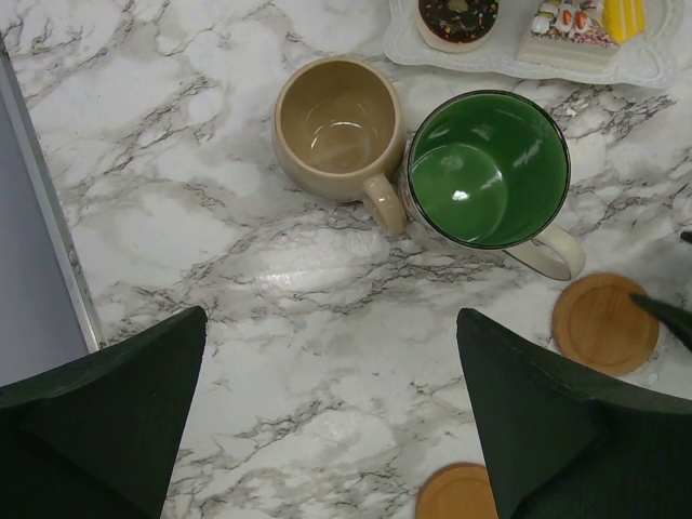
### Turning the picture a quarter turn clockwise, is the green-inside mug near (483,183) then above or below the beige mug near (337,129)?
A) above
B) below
B

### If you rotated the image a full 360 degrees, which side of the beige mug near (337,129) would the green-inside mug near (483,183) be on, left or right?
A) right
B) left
A

